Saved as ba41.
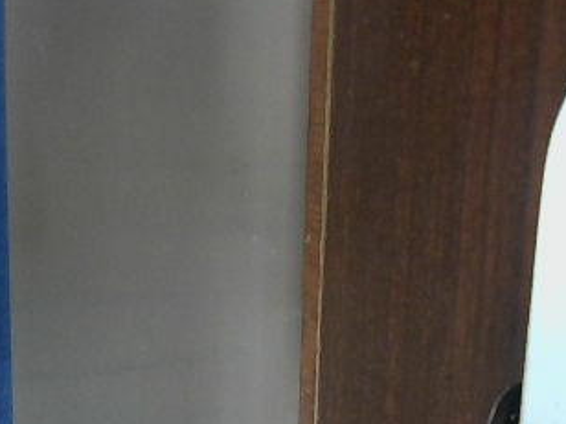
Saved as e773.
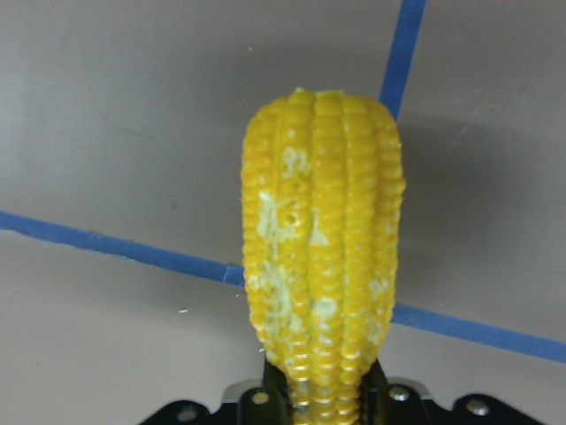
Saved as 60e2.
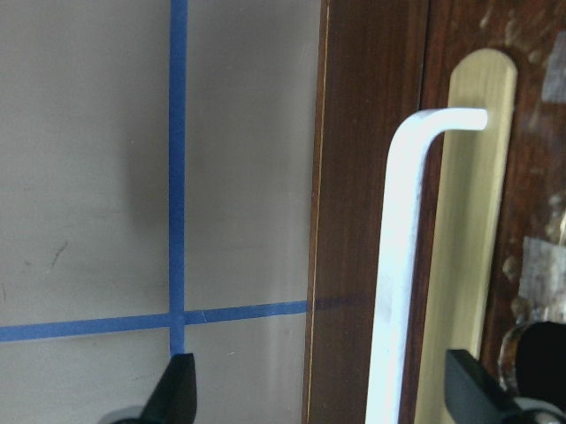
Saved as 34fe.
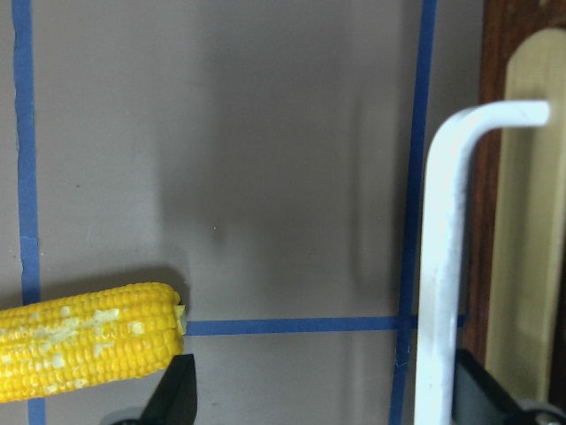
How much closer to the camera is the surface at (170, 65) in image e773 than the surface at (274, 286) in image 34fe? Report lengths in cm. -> 7.4 centimetres
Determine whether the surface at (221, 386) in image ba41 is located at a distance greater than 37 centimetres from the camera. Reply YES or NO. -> NO
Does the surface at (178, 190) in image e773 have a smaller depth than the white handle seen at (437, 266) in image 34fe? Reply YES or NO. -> NO
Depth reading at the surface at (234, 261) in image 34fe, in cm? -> 26.3 centimetres
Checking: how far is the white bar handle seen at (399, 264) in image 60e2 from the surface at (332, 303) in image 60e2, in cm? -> 13.4 centimetres
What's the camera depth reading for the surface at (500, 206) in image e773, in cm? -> 19.3 centimetres
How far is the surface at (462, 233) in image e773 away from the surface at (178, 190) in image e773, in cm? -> 14.1 centimetres
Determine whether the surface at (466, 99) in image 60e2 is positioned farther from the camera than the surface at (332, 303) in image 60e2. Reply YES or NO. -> NO
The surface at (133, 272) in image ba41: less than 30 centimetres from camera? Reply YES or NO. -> YES
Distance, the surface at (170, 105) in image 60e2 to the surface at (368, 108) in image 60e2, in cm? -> 12.2 centimetres
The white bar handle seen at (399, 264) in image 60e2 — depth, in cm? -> 14.9 centimetres
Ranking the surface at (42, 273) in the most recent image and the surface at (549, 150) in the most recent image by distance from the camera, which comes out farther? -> the surface at (42, 273) in the most recent image
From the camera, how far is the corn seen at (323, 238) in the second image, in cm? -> 10.6 centimetres
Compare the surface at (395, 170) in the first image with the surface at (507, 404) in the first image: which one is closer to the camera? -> the surface at (507, 404) in the first image
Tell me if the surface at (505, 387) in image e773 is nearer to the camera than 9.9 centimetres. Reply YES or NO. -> NO
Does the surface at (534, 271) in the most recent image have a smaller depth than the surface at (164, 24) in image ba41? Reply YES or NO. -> YES
